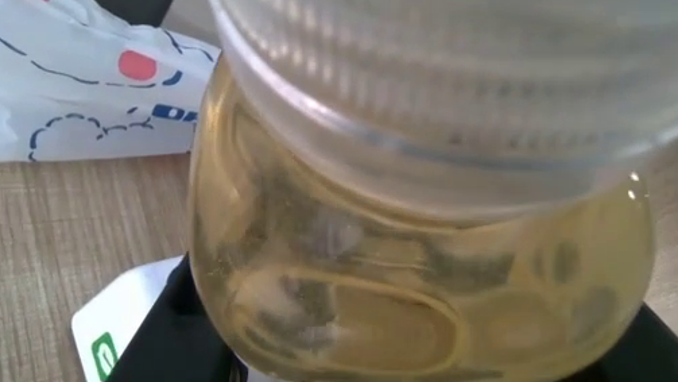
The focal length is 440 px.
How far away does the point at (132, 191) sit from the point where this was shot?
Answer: about 9.0 in
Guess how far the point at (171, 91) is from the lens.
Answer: about 7.3 in
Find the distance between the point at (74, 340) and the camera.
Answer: about 6.8 in
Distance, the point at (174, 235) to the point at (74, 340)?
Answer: about 2.9 in
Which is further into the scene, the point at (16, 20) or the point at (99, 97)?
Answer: the point at (99, 97)
